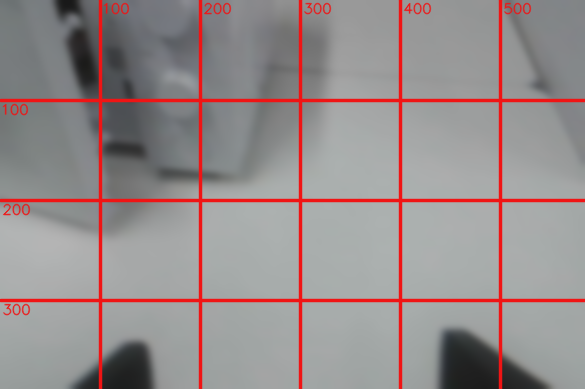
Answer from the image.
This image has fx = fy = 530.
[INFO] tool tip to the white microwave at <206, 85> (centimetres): 37.5
